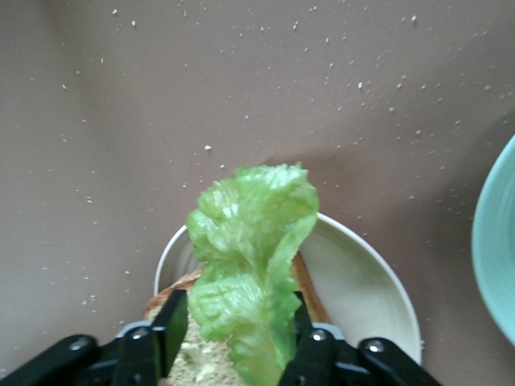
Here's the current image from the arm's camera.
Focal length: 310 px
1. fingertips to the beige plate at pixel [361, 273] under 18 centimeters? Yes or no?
Yes
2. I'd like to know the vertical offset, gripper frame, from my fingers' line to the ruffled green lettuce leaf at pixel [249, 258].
2.8 centimeters up
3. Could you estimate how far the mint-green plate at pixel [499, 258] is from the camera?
16.5 centimeters
